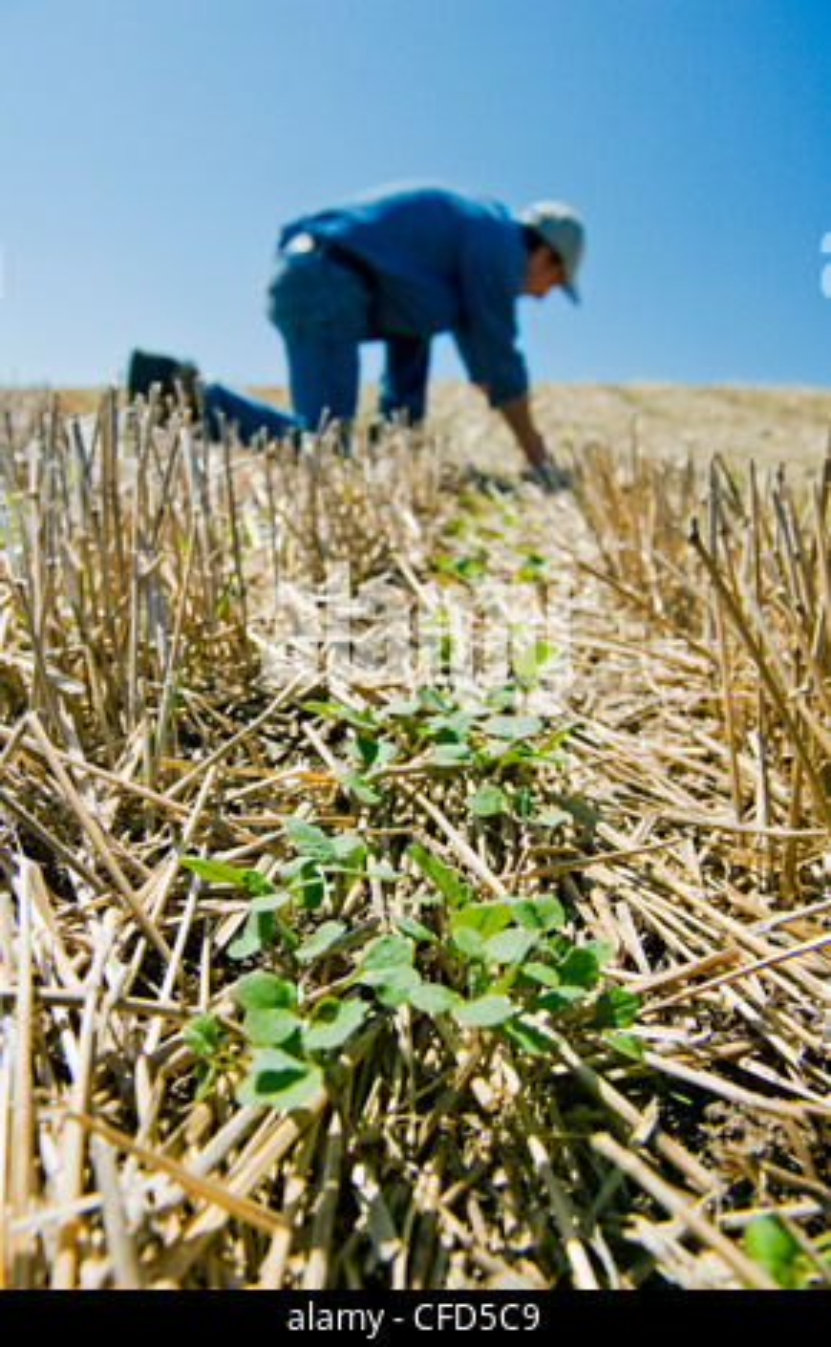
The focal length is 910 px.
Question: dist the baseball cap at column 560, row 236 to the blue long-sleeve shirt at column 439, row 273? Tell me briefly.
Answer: About 1.2 feet.

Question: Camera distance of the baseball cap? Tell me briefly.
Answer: 7.7 feet.

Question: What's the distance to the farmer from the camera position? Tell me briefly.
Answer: Looks like 7.1 feet.

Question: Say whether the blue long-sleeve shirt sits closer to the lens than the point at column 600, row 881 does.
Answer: No

